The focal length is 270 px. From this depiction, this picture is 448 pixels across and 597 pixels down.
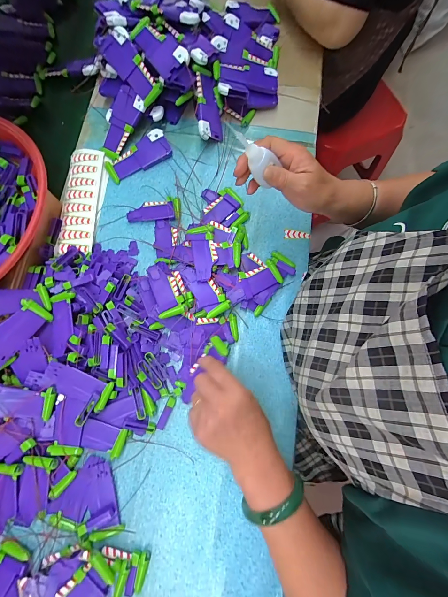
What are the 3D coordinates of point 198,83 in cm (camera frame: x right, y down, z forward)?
(-4.4, -37.1, 46.6)

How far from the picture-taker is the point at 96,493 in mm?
362

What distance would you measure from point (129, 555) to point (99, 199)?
52.3cm

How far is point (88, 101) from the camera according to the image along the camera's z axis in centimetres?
52.5

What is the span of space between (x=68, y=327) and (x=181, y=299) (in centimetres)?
15.9

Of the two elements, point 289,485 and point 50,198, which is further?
point 50,198

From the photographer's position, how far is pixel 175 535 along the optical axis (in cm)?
36.1

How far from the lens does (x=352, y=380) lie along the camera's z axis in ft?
0.76

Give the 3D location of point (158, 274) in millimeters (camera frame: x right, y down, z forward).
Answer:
(-102, -37, 422)

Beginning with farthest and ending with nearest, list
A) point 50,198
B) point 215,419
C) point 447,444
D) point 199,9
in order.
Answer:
point 199,9
point 50,198
point 215,419
point 447,444

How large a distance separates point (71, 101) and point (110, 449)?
619mm

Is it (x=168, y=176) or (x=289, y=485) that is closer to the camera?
(x=289, y=485)

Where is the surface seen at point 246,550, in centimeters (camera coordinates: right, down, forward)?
(3.0, 33.4, 35.9)

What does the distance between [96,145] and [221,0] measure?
579mm

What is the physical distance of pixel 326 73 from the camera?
616mm

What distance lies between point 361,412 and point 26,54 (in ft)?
2.72

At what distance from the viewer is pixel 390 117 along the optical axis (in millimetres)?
812

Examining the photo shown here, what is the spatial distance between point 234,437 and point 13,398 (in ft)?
0.94

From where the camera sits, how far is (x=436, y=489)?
188 mm

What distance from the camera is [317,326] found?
0.31 metres

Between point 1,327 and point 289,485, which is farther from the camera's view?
point 1,327

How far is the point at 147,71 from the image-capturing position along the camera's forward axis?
17.52 inches

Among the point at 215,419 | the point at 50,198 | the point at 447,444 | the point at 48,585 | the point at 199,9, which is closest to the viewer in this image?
the point at 447,444
